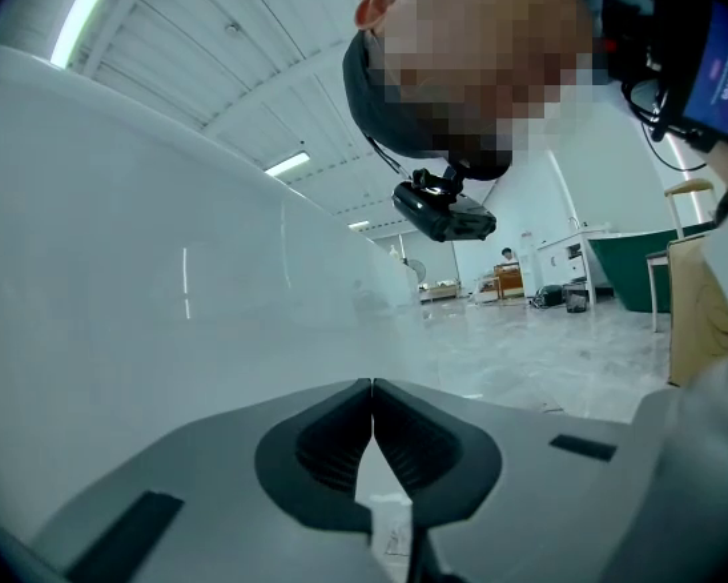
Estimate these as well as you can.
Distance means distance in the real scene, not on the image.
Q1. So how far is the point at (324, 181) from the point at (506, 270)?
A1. Looks like 404 centimetres.

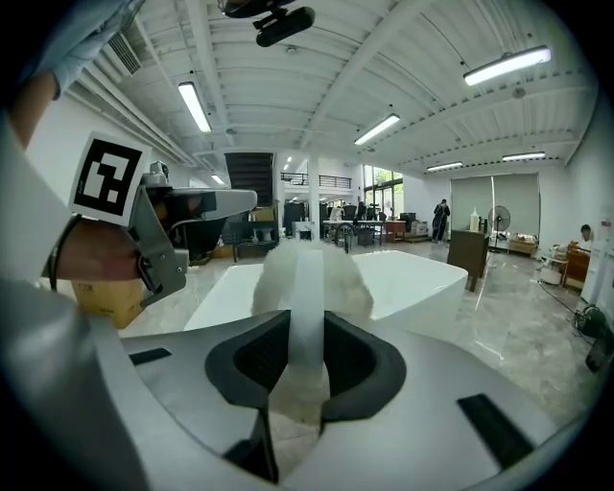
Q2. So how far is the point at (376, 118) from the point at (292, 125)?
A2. Looks like 175 centimetres.

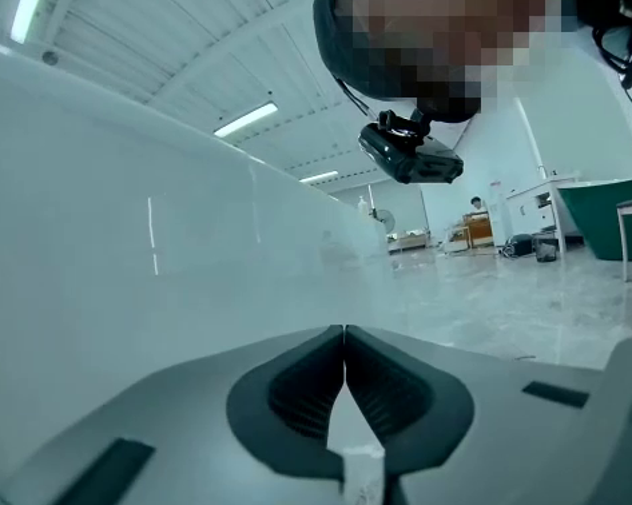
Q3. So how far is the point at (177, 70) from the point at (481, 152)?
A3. Looks like 548 centimetres.

